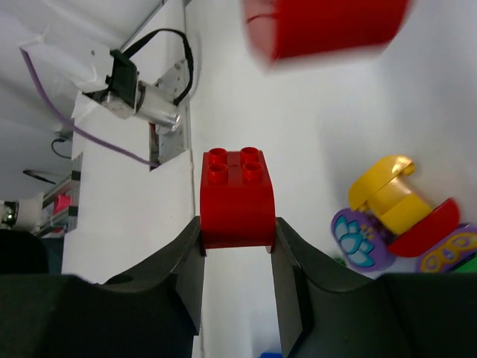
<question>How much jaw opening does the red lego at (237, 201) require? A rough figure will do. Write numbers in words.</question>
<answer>three centimetres</answer>
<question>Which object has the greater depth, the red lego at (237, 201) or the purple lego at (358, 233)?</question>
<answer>the purple lego</answer>
